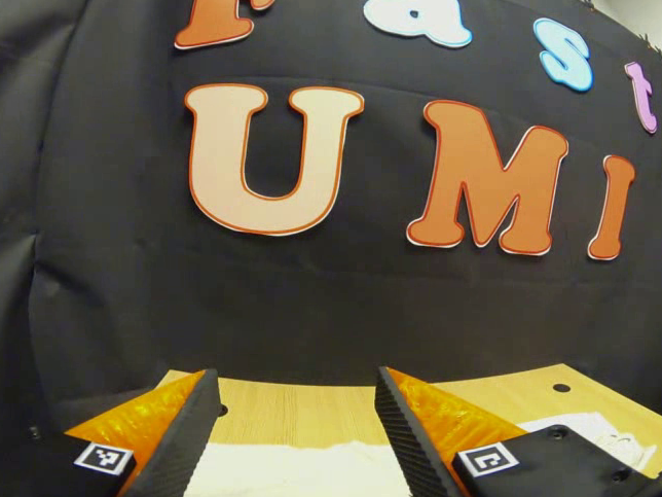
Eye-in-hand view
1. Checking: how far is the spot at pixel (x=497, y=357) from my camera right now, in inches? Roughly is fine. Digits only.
29
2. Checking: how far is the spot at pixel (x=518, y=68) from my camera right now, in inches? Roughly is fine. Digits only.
22
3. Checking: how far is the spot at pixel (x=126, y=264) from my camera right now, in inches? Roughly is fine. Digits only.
23
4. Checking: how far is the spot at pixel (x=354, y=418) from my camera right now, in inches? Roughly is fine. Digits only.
23
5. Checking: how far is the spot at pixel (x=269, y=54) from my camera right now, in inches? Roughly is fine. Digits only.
21
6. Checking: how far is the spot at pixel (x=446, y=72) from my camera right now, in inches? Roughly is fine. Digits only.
22
